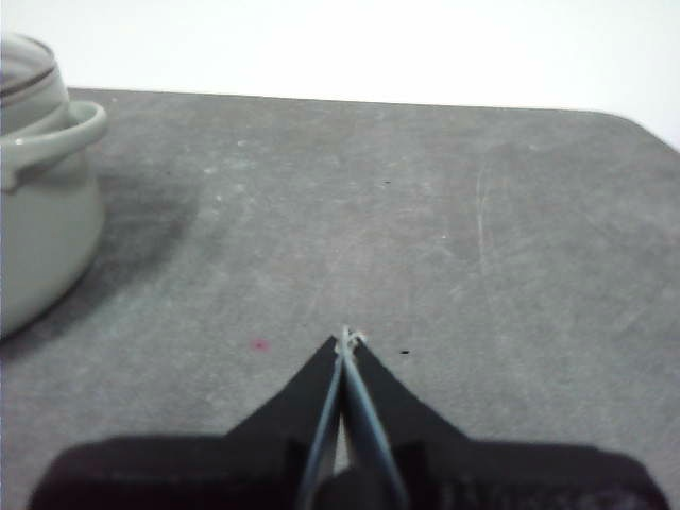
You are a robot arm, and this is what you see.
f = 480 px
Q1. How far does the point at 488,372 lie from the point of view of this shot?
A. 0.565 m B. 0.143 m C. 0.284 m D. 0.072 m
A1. C. 0.284 m

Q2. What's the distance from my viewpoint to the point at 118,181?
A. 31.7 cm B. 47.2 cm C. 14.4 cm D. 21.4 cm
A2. B. 47.2 cm

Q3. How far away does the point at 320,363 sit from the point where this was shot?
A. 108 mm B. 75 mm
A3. A. 108 mm

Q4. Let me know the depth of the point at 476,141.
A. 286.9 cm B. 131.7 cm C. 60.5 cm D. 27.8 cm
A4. C. 60.5 cm

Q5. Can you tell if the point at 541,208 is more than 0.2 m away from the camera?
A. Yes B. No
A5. A. Yes

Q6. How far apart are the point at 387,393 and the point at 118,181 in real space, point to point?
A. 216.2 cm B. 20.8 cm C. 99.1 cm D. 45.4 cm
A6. D. 45.4 cm

